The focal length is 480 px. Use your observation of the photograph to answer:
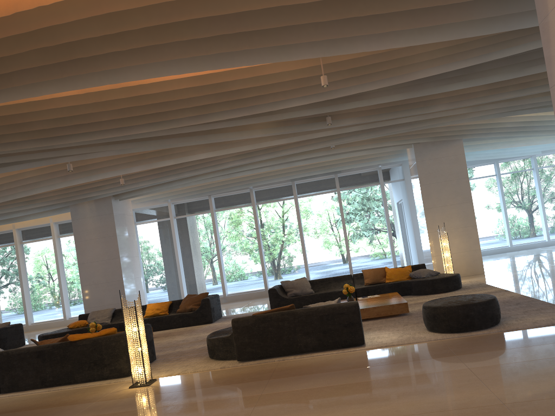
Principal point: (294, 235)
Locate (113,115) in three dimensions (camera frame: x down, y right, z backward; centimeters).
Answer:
(-177, -266, -708)

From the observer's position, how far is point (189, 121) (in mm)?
7419

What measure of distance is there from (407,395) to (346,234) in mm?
11187

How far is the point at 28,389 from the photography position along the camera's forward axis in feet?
21.4

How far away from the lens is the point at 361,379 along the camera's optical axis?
4.71 meters

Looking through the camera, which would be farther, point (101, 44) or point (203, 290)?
point (203, 290)

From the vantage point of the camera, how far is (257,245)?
1563 cm

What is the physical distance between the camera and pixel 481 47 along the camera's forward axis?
654 centimetres

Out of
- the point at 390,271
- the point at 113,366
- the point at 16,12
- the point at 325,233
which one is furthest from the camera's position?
the point at 325,233

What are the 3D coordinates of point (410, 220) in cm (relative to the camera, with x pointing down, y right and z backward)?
(-47, 367, -1513)

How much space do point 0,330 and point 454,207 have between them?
11465 millimetres

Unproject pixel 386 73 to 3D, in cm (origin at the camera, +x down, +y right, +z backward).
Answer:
(-233, 133, -689)

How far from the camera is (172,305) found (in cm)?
1147

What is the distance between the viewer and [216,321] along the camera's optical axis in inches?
430

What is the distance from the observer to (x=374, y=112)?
29.0ft

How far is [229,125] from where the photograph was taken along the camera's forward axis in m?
7.85

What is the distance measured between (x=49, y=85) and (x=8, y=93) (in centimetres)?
48

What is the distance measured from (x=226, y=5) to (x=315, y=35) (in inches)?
41.5

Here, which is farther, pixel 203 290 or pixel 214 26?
pixel 203 290

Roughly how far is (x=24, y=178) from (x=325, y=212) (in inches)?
334

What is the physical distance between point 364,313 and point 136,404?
13.2 feet

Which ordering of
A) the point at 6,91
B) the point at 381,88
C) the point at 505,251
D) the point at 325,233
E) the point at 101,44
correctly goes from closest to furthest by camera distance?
1. the point at 101,44
2. the point at 6,91
3. the point at 381,88
4. the point at 325,233
5. the point at 505,251

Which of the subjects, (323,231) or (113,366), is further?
(323,231)
